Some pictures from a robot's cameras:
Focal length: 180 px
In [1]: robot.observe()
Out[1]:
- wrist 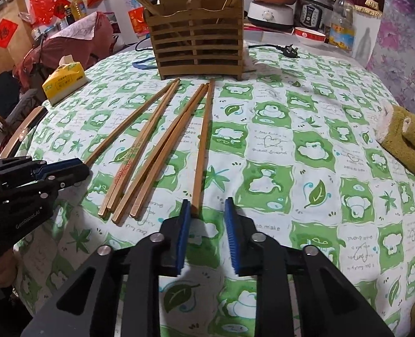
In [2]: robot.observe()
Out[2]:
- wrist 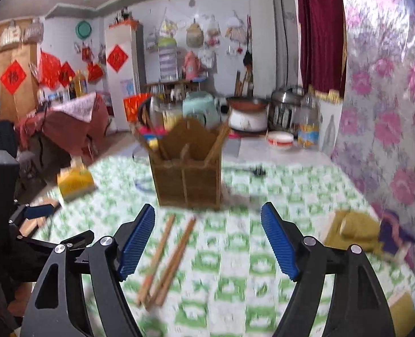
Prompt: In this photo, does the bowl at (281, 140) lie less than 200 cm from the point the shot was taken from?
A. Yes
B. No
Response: A. Yes

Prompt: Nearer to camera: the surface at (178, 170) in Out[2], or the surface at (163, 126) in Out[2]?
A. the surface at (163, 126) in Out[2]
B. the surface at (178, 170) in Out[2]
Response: B. the surface at (178, 170) in Out[2]

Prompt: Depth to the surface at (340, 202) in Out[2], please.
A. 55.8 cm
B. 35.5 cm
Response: B. 35.5 cm

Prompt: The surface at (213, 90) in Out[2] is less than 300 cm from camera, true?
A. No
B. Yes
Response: B. Yes

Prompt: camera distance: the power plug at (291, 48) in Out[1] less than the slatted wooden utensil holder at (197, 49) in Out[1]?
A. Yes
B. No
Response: B. No

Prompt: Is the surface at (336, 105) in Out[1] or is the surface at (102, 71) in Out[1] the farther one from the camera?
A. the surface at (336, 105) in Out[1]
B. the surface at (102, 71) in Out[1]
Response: B. the surface at (102, 71) in Out[1]

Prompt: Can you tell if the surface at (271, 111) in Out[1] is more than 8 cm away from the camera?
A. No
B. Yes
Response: B. Yes

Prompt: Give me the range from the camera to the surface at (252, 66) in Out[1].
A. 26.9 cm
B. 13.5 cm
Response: A. 26.9 cm

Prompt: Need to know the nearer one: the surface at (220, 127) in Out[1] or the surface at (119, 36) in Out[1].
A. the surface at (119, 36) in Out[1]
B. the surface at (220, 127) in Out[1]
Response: B. the surface at (220, 127) in Out[1]

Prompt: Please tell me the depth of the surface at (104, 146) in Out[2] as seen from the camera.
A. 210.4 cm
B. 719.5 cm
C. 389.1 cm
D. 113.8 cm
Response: A. 210.4 cm

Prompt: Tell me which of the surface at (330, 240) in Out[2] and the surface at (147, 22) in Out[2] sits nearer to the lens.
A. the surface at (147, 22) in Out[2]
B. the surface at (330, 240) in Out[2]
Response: B. the surface at (330, 240) in Out[2]

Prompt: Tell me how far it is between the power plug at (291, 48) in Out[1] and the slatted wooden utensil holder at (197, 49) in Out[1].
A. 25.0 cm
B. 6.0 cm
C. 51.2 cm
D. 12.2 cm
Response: A. 25.0 cm

